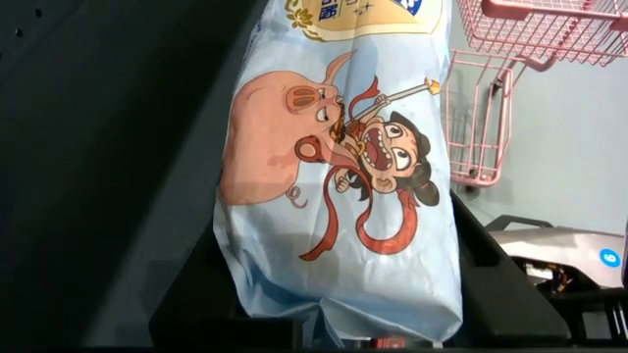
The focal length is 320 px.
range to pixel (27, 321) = 0.176 meters
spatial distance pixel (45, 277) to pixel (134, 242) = 0.050 meters
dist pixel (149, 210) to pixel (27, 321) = 0.082 meters
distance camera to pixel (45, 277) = 0.186 meters
